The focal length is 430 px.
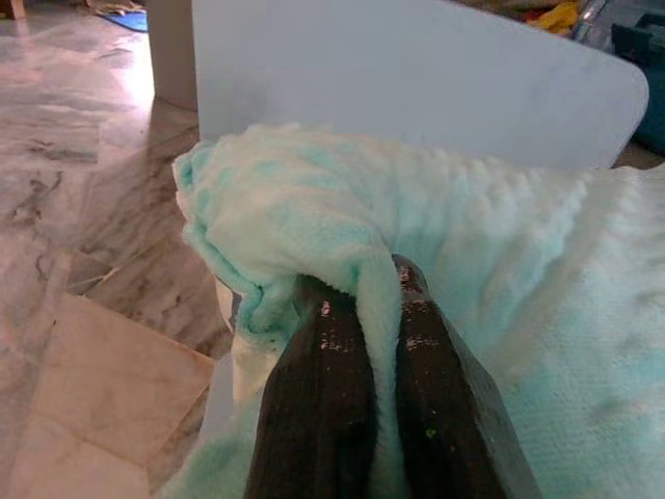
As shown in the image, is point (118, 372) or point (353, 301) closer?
point (353, 301)

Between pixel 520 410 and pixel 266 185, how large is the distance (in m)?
0.080

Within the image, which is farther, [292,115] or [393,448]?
[292,115]

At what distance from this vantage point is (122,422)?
0.681 m

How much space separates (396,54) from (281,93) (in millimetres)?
95

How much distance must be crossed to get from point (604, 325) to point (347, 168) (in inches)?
3.14

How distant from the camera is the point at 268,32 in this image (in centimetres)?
31.5

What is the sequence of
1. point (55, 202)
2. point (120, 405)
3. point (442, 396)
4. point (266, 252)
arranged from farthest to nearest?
point (55, 202)
point (120, 405)
point (266, 252)
point (442, 396)

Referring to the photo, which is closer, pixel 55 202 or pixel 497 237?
pixel 497 237

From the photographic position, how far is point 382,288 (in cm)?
7.1

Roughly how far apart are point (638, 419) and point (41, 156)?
1.422m

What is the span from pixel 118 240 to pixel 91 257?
75 mm

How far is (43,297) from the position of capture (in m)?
0.825

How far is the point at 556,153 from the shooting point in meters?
0.367

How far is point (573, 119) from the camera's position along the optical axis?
0.354 m

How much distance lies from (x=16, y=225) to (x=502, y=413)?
1.157m

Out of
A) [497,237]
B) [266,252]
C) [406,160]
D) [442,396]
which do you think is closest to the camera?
[442,396]

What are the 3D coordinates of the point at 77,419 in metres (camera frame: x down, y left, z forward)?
(0.268, 0.412, 0.669)

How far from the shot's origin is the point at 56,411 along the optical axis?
672 millimetres

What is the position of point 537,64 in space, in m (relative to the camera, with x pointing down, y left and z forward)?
(-0.148, -0.160, 0.333)

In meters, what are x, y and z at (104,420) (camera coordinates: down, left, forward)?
(0.273, 0.373, 0.677)

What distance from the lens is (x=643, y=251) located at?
0.432 ft

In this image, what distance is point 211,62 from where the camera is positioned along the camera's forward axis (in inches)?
12.68
